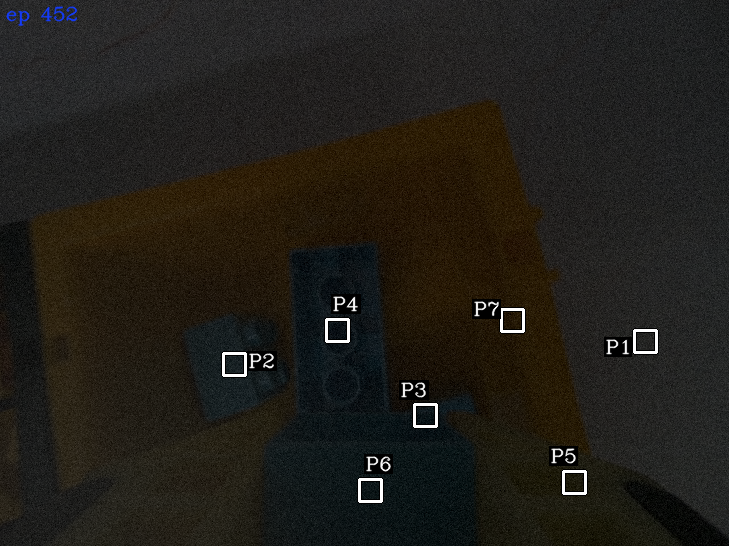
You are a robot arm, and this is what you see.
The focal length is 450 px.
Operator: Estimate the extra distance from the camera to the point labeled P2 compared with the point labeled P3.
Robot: Approximately 0.060 m.
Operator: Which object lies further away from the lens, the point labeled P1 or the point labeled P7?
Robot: The point labeled P1.
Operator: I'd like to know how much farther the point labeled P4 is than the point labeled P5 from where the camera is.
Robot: Approximately 0.092 m.
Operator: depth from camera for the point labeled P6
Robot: Approximately 0.066 m.
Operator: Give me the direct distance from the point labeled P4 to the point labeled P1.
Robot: Approximately 0.112 m.
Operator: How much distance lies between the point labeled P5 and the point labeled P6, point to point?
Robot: Approximately 0.031 m.
